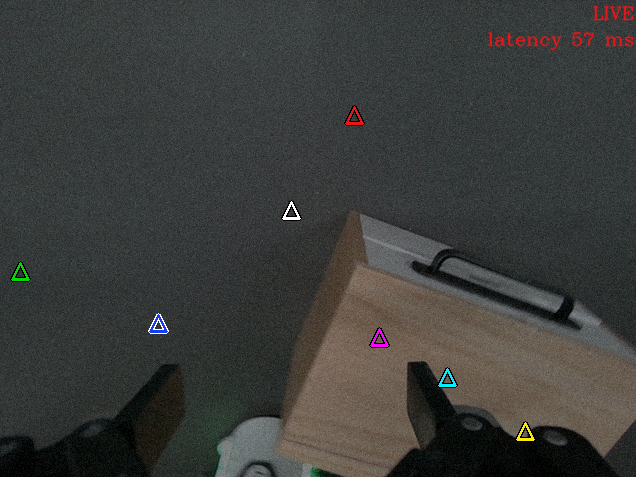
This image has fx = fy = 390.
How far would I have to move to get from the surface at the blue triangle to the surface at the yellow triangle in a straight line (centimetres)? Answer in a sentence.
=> They're about 54.8 cm apart.
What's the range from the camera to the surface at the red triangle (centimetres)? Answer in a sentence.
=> It's roughly 52.1 cm from the lens.
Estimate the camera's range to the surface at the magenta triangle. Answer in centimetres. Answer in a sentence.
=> The depth is 38.6 cm.
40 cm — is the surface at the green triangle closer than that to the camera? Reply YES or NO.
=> NO
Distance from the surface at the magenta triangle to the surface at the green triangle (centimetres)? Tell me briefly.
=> roughly 59.8 cm
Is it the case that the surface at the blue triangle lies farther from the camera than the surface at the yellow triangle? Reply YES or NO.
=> YES
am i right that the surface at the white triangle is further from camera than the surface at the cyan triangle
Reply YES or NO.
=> YES
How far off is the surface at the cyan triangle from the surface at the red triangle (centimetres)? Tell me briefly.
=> Just about 34.6 cm.
